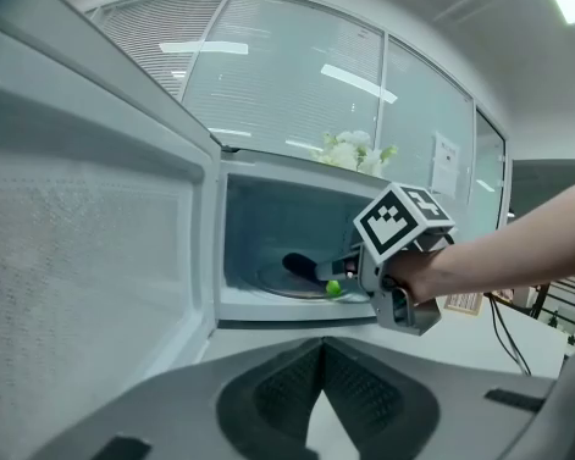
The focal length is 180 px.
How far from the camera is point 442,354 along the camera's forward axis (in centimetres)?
18.7

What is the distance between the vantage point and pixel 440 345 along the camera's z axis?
209 mm

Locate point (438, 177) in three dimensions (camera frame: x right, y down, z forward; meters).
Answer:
(1.094, -0.423, 1.074)

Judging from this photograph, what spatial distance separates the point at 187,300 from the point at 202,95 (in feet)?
3.354

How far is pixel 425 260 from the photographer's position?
0.160m

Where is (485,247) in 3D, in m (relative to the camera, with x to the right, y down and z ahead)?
(0.183, 0.011, 0.113)

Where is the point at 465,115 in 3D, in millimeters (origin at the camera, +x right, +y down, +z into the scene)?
(1517, -1100, 1059)

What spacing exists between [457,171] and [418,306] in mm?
1625

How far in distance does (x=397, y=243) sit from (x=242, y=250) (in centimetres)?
40.9

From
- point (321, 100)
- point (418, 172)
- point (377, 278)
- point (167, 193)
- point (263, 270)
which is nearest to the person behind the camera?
point (167, 193)

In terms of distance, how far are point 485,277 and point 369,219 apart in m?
0.135

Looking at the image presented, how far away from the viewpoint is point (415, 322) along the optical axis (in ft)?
0.523

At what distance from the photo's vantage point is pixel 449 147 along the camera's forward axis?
3.476 feet

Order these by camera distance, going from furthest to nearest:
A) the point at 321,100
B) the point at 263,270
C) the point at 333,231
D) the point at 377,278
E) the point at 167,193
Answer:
1. the point at 321,100
2. the point at 333,231
3. the point at 263,270
4. the point at 377,278
5. the point at 167,193

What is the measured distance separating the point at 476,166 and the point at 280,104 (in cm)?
177.8

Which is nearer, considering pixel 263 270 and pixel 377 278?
pixel 377 278

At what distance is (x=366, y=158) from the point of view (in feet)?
1.076

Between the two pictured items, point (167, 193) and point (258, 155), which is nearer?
point (167, 193)

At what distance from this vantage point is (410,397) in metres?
0.038

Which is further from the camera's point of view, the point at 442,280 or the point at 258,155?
the point at 258,155

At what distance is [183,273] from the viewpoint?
0.176 meters

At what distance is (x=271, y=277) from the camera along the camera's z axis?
1.202ft

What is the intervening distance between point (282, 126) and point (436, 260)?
93.6 cm
